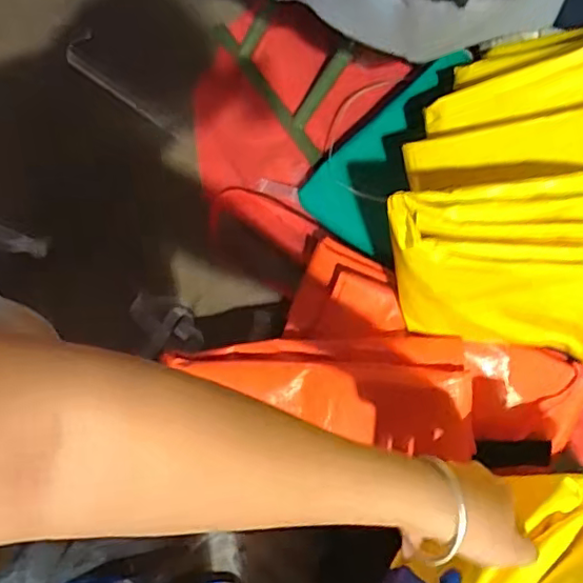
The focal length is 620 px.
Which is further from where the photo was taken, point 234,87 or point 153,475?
point 234,87

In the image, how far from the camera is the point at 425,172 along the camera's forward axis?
628mm

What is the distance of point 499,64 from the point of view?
663 mm

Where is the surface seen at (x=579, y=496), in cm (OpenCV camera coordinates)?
(20.6, 14.6, 42.2)

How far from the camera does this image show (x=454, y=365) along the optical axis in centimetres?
56.9

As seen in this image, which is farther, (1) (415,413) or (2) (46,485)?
(1) (415,413)

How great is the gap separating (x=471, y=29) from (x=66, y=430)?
555mm

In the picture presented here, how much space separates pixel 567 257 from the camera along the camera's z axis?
17.46 inches

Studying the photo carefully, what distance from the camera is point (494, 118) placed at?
1.999 ft

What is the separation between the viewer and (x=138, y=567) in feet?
2.148

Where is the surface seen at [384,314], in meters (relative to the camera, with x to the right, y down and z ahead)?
(0.098, 0.024, 0.634)

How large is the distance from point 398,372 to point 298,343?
11.6 cm

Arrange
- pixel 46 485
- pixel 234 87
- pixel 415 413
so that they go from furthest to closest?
pixel 234 87, pixel 415 413, pixel 46 485

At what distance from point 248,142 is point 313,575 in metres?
0.553

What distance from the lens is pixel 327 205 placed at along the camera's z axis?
77.6 centimetres

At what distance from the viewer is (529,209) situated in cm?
46.8

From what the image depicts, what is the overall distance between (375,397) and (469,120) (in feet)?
0.988

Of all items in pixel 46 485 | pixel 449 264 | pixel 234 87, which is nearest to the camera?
pixel 46 485

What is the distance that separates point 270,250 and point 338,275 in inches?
6.82

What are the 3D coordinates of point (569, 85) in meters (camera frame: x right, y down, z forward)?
(0.267, -0.197, 0.570)

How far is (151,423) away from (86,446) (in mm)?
27

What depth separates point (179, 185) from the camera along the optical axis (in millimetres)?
915

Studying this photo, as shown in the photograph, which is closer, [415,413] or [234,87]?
[415,413]
